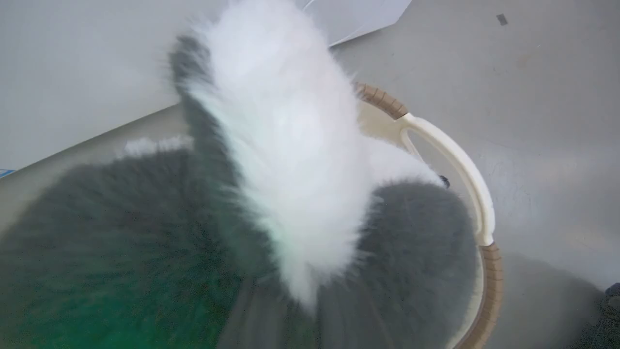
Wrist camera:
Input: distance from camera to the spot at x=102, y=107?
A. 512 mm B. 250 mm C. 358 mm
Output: B
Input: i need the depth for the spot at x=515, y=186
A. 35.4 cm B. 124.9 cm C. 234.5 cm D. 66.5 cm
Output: A
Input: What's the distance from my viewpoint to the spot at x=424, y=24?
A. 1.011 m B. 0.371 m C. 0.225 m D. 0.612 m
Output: B
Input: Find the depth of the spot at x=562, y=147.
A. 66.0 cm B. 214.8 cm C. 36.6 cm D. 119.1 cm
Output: C
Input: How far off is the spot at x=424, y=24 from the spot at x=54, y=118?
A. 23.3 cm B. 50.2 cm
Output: B
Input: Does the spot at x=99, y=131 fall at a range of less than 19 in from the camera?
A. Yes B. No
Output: A
